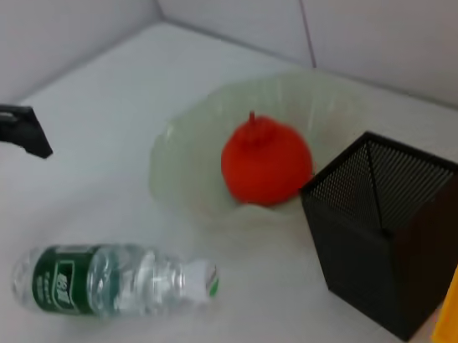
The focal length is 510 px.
To grasp the bottle, what opening width is needed?
Around 2.2 in
So which is further, the pale translucent fruit plate or the bottle?
The pale translucent fruit plate
